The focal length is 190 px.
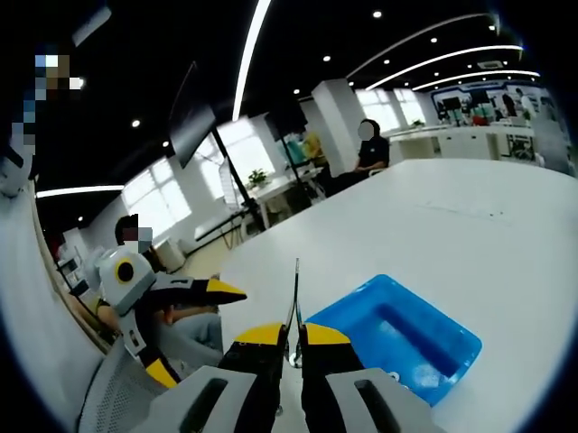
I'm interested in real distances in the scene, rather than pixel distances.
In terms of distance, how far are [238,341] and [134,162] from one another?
5.120 metres

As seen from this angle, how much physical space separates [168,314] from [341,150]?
4350mm

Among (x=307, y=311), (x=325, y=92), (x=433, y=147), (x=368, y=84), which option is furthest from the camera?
(x=368, y=84)

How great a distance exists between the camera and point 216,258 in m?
3.177

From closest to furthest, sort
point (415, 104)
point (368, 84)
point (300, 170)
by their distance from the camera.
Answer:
point (300, 170) → point (368, 84) → point (415, 104)

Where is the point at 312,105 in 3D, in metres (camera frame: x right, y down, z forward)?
(0.534, -3.211, 4.098)

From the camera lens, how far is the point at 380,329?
20.3cm

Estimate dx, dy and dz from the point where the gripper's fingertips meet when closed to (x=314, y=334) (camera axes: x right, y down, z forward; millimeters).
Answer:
(8, -9, -39)

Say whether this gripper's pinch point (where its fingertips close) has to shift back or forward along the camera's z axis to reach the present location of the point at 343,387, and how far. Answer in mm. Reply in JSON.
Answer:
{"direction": "back", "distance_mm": 80}

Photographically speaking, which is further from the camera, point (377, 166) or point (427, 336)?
point (377, 166)

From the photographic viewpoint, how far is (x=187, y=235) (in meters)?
4.055

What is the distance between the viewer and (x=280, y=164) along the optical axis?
434.7cm

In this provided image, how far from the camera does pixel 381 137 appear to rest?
1774mm

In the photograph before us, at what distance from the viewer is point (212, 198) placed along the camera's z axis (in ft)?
13.344

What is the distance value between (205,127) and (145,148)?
3.963m

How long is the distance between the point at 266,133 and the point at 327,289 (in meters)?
4.549

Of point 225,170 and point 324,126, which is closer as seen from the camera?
point 225,170

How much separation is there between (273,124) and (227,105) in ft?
8.039

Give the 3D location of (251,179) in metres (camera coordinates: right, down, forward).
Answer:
(-0.683, -0.887, 3.093)

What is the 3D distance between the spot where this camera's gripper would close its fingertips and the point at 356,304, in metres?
0.129

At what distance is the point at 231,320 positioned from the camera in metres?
0.343

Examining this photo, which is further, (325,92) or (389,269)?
(325,92)

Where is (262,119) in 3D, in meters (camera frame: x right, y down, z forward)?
(-0.716, -2.711, 4.011)

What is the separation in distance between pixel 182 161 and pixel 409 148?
10.294 feet

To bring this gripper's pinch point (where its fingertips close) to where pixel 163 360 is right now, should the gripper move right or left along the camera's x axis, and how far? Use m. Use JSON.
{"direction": "left", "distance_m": 0.126}

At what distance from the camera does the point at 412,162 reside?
870 millimetres

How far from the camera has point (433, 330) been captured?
141 millimetres
